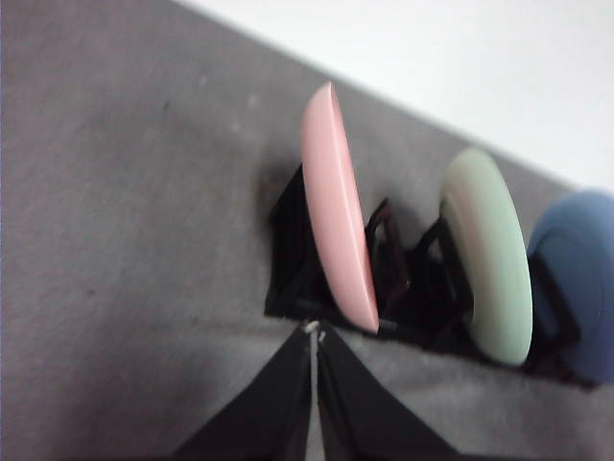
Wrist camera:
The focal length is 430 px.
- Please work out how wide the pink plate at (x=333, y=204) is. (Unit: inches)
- Looks like 1.3 inches.
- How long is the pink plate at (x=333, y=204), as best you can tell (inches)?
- That's around 6.3 inches.
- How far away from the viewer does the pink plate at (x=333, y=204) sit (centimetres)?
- Approximately 26.2 centimetres.
